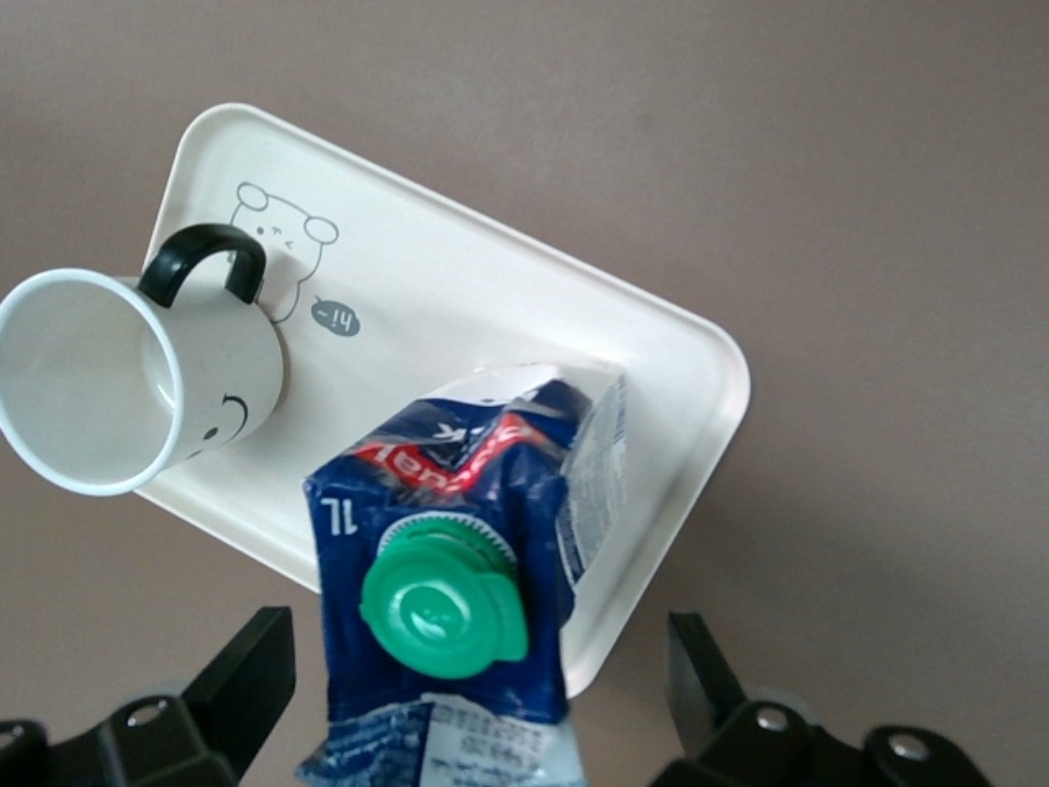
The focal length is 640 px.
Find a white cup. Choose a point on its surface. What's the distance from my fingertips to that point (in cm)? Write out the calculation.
Where the fingertips would meet: pixel (486, 627), depth ≈ 16.4 cm
White cup: pixel (125, 381), depth ≈ 32.8 cm
Forward = object depth - fingertip depth = 32.8 - 16.4 = 16.4 cm
Right of the fingertips ≈ -19.9 cm
Down from the fingertips ≈ -6.7 cm
Straight-line distance = √(forward² + right² + down²) = √(16.4² + (-19.9)² + (-6.7)²) = 26.6 cm
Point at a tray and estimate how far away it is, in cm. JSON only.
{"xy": [399, 291], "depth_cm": 32.0}
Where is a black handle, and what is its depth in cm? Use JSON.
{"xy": [199, 241], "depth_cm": 26.4}
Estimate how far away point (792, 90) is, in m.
0.276
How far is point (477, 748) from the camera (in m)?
0.131
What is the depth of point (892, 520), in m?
0.299
